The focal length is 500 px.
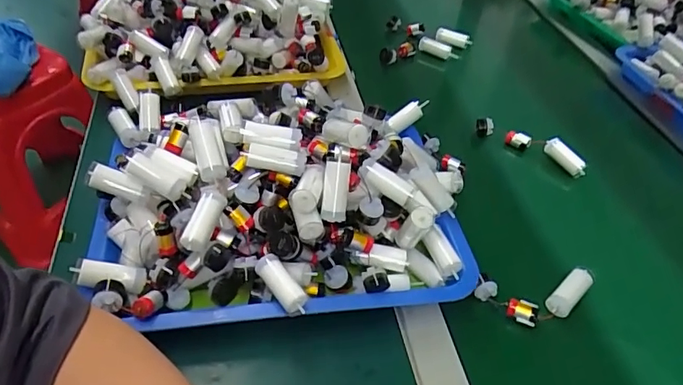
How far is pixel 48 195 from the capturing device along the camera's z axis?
5.741 feet

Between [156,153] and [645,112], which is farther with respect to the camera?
[645,112]

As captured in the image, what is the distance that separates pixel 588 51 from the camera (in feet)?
2.821

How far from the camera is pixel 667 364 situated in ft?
2.492

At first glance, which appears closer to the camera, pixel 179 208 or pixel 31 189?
pixel 179 208

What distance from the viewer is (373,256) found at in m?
0.438

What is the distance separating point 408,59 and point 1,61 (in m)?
0.966

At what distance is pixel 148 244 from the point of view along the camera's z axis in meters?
0.429

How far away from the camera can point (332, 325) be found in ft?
1.331

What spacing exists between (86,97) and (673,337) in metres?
1.474

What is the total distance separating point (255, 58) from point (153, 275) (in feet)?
1.143

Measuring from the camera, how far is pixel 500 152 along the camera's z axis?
657mm

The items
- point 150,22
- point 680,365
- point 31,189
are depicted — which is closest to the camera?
point 150,22

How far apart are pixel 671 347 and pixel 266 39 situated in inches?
29.27

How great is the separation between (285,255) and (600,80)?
2.423 ft

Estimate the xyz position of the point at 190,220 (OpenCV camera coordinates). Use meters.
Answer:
(-0.122, 0.023, 0.407)

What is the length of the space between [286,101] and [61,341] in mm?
282

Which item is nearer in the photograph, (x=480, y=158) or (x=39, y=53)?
(x=480, y=158)

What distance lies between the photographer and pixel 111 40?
0.625m

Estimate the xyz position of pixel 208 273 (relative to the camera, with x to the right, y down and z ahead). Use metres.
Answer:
(-0.111, 0.067, 0.421)

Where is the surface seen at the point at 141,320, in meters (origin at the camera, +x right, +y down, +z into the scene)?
(-0.150, 0.096, 0.379)

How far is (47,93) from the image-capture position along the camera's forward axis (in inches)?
51.21

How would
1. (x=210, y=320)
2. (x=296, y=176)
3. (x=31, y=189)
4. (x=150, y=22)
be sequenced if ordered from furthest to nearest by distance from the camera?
(x=31, y=189), (x=150, y=22), (x=296, y=176), (x=210, y=320)
